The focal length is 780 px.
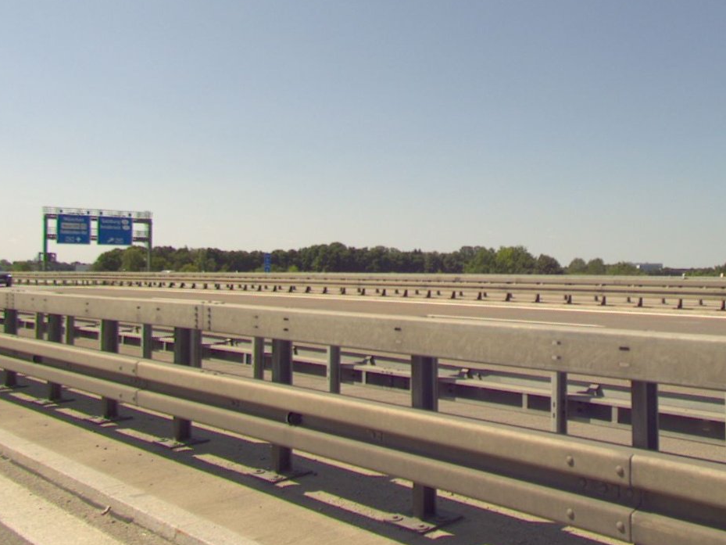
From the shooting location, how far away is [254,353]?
28.4ft

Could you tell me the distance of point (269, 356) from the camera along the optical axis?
8.44 meters

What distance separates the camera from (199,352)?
953 cm

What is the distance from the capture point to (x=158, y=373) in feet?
42.7

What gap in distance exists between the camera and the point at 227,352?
9148 mm

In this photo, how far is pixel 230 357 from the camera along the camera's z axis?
31.2ft

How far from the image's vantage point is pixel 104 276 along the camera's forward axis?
2339 inches
